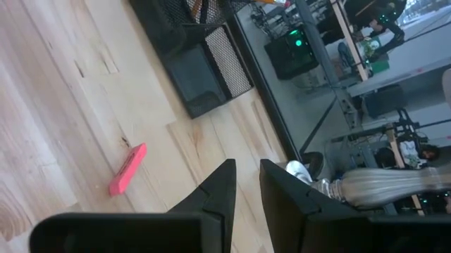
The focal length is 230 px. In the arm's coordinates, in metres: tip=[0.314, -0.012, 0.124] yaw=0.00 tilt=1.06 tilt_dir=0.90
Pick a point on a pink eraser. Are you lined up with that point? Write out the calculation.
Pink eraser: at (120, 183)
Going straight down, the gripper lands at: (124, 188)
Offset right in the picture ≈ -0.005 m
Offset up in the picture ≈ 0.004 m
Picture right, in the arm's axes = (cos(yaw), sin(yaw)) = (cos(0.00), sin(0.00)) = (1.000, 0.000)
Picture up, in the arm's axes = (-sin(yaw), cos(yaw)) = (0.000, 1.000)
Move = offset right × picture right + offset up × picture up = -0.005 × (1.000, 0.000) + 0.004 × (0.000, 1.000) = (-0.005, 0.004) m
New position = tip + move = (0.314, -0.012) + (-0.005, 0.004) = (0.309, -0.008) m
Length of the move = √((-0.005)² + 0.004²) = 0.006 m
Lined up (within 0.02 m)? 0.006 < 0.02, so yes
